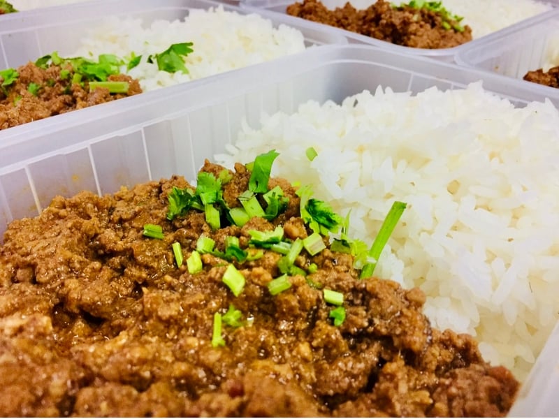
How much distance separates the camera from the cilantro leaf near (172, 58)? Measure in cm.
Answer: 34.4
